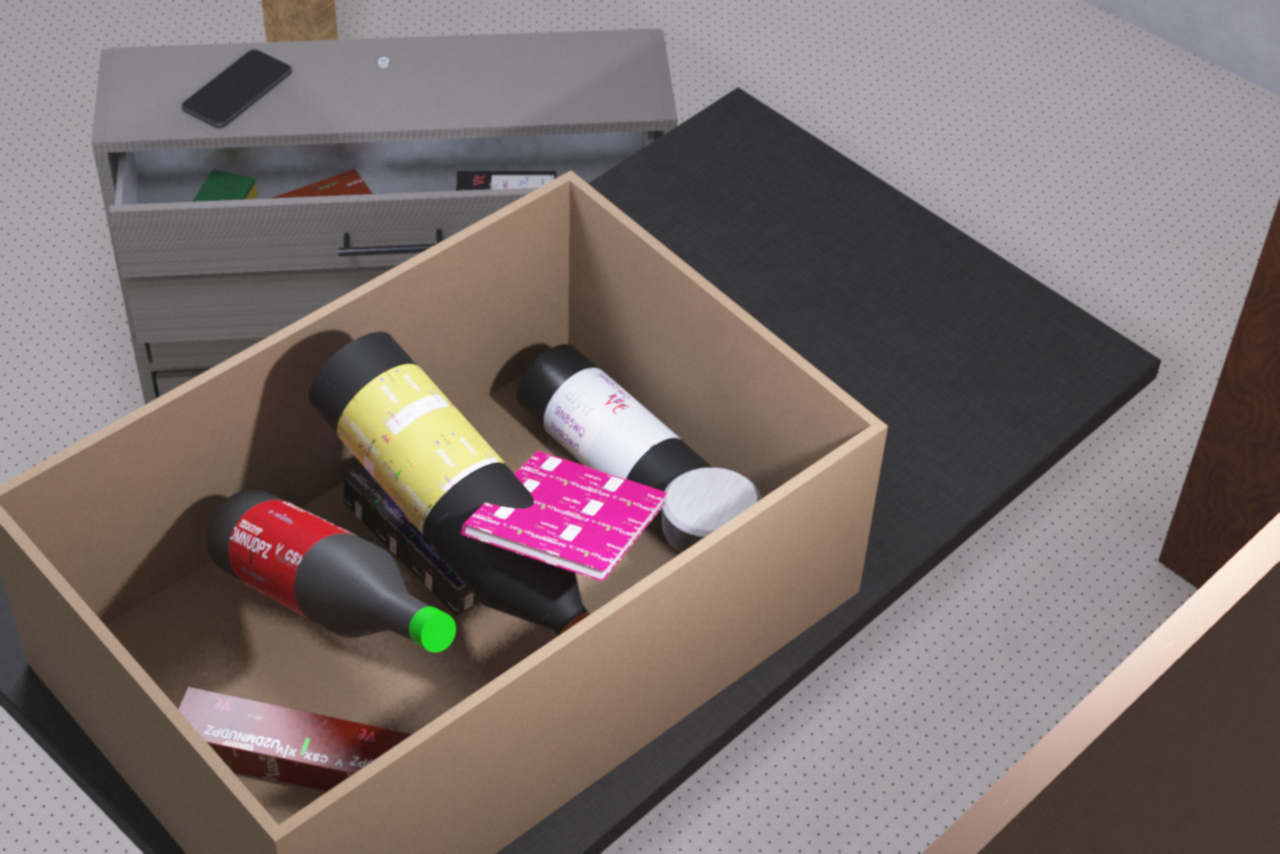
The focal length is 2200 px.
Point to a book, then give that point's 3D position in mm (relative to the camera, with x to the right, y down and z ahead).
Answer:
[570, 516], at (-55, 71, 1741)

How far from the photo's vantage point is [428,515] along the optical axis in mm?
1747

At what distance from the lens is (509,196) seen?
2.69 metres

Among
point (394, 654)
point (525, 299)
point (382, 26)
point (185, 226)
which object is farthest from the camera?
point (382, 26)

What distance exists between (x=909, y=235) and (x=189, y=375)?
1.18 metres

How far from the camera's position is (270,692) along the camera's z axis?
72.86 inches

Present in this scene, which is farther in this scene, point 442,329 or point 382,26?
point 382,26

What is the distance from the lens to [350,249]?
8.833 ft

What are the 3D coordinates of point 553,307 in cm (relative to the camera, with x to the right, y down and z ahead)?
(-8.2, -11.3, 207.0)

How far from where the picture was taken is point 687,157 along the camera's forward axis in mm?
2323

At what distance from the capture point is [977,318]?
2.18 m

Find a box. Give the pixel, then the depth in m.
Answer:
[285,739], 1.776 m

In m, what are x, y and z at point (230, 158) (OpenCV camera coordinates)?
(-0.531, -0.348, 2.847)

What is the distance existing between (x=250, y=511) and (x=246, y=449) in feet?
0.29

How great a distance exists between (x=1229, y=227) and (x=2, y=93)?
210.5 centimetres

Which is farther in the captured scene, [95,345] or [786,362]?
[95,345]

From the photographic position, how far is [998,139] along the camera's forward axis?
3.80 metres

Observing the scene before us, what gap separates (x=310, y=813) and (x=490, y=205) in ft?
4.26

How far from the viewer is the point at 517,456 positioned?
2.03 m
